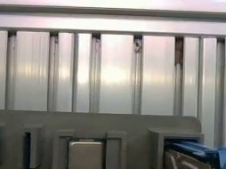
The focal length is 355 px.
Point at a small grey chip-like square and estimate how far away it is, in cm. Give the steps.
Position in the image: (85, 156)
Endpoints: (68, 158), (102, 158)
Size in the image = 102 − 68 = 34 px
True size ≈ 3.1 cm
Distance from the camera = focal length × true size ÷ size in the image = 355 × 3.1 ÷ 34 = 32.4 cm
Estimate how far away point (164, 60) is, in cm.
33.9
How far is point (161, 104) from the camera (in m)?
0.337
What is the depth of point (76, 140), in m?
0.317
